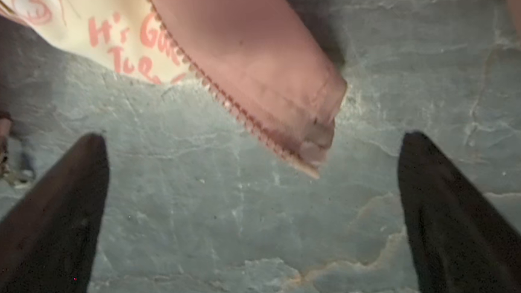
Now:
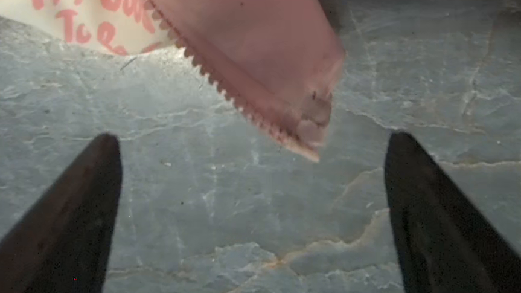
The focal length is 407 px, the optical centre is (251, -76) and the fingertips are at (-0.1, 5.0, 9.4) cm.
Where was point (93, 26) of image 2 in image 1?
[136, 60]
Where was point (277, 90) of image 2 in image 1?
[280, 115]
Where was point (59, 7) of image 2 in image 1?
[110, 44]
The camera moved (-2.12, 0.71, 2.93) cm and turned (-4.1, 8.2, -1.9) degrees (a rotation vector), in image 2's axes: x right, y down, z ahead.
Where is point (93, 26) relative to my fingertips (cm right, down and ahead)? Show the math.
Match in image 1: (136, 60)
Lens distortion: small
Corrected for the turn = (136, 60) rotated by (4.1, -8.2, 1.9) degrees = (69, 30)
Shift in x = 69 - 93 = -24 px
Pixels from centre = 69 - 251 = -182 px
Depth = (focal length * move right - pixels from centre * move ahead) / shift = (407 * (-2.12) - (-182) * 2.93) / (-24) = (-862.84 - (-533.26)) / (-24) = -329.58 / (-24) = 13.7 cm
Right of the camera ~ -5.4 cm
Down from the camera ~ 3.3 cm
From the fingertips = (right, down, depth) - fingertips = (-5.4, 3.3, 13.7) - (-0.1, 5.0, 9.4) = (-5.3, -1.7, 4.3) cm
Between the fingers? no
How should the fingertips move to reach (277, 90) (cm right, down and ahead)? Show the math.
Match in image 1: (280, 115)
Lens distortion: small
Corrected for the turn = (280, 115) rotated by (4.1, -8.2, 1.9) degrees = (216, 81)
Shift in x = 216 - 277 = -61 px
Pixels from centre = 216 - 251 = -35 px
Depth = (focal length * move right - pixels from centre * move ahead) / shift = (407 * (-2.12) - (-35) * 2.93) / (-61) = (-862.84 - (-102.55)) / (-61) = -760.29 / (-61) = 12.5 cm
Right of the camera ~ 0.8 cm
Down from the camera ~ 4.8 cm
From the fingertips = (right, down, depth) - fingertips = (0.8, 4.8, 12.5) - (-0.1, 5.0, 9.4) = (0.9, -0.2, 3.1) cm
Between the fingers? no
